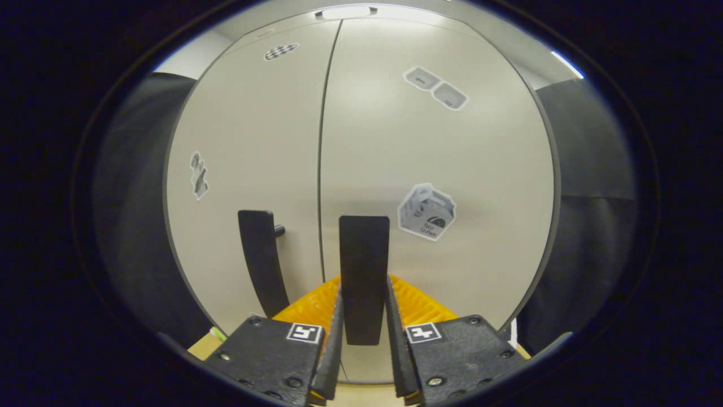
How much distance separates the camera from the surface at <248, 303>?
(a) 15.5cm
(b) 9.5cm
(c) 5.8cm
a
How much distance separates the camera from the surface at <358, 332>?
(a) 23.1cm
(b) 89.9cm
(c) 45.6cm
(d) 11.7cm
d
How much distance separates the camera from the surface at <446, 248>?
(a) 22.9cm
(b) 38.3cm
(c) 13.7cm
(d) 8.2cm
c
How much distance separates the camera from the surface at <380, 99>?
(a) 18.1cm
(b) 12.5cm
b
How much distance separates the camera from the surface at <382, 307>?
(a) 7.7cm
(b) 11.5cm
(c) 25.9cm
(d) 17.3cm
b
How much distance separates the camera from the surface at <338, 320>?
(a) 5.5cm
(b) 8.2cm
b
